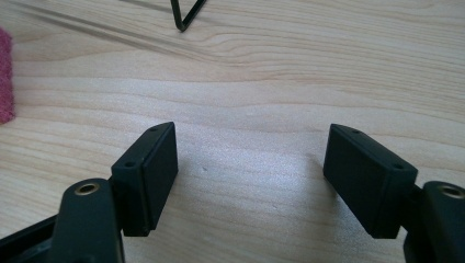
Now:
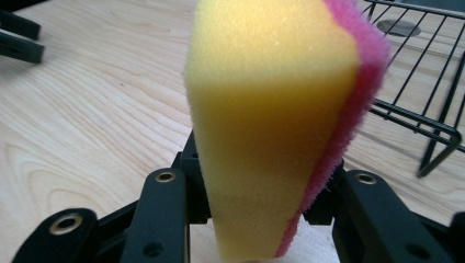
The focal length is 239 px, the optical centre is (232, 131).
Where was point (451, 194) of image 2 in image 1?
[208, 40]
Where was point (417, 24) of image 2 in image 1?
out of view
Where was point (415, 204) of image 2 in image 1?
[169, 56]
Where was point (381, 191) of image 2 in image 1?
on the gripper
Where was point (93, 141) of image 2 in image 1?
out of view
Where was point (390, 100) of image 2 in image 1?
out of view
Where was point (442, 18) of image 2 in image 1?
out of view
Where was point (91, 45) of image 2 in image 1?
out of view
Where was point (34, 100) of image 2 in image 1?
out of view
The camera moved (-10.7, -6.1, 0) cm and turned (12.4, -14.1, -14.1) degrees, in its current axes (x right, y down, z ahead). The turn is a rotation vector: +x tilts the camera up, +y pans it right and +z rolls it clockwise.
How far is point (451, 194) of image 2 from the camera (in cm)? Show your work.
In image 1: (208, 40)
Lens distortion: small
With the camera's turn undone = (208, 40) rotated by (-12.4, 14.1, 14.1) degrees = (282, 99)
Parallax in x = 282 - 451 = -169 px
Pixels from centre = 282 - 232 = 50 px
Depth = (focal length × move right - pixels from centre × move ahead) / parallax = (239 × (-10.7) - 50 × 0) / (-169) = (-2557.3 - 0) / (-169) = -2557.3 / (-169) = 15.1 cm
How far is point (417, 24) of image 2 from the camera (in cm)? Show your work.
In image 1: out of view, so can't triangulate
Depth ≈ 29.5 cm
